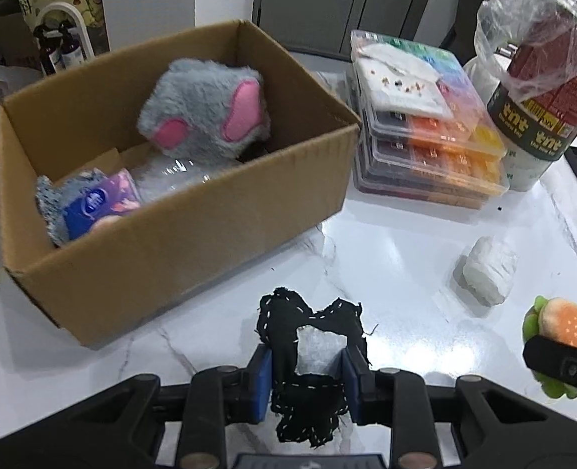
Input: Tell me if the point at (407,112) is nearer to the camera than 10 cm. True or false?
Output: False.
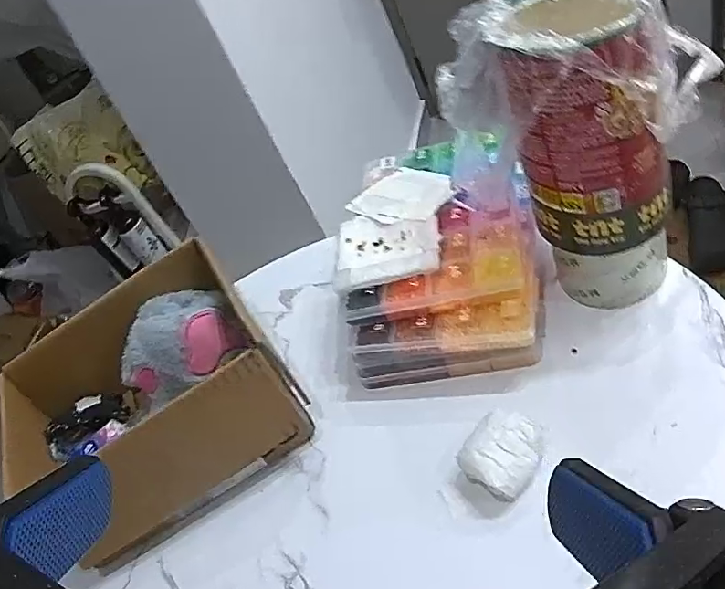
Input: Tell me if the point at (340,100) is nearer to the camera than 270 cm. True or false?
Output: True.
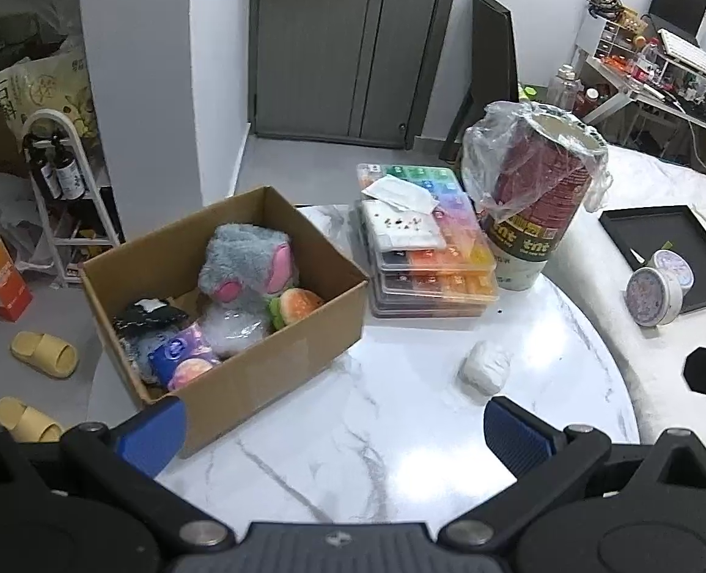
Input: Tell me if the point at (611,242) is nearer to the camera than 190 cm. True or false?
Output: True.
